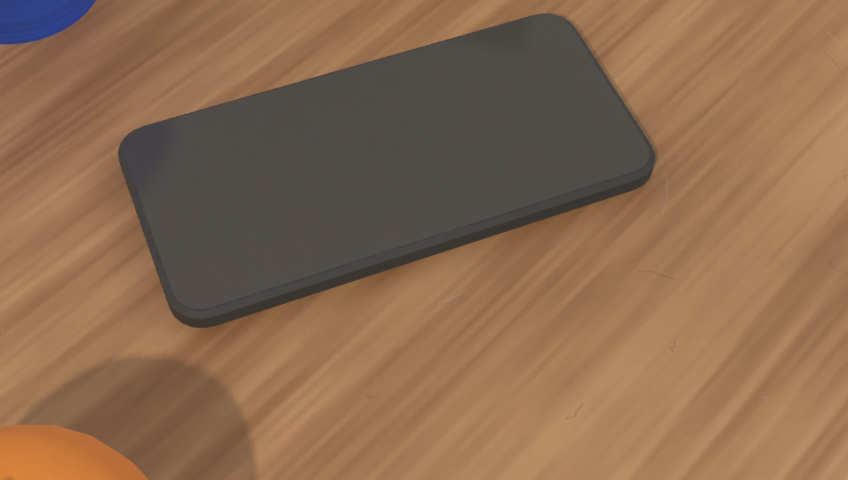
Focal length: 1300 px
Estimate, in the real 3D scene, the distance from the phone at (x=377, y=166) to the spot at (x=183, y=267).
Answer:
approximately 65 millimeters
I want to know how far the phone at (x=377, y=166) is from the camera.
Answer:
approximately 387 millimeters
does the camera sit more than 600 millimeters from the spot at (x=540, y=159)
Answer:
no
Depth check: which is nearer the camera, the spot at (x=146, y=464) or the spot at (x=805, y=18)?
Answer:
the spot at (x=146, y=464)
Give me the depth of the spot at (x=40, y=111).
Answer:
approximately 408 millimeters
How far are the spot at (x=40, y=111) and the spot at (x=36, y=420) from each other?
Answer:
approximately 109 millimeters
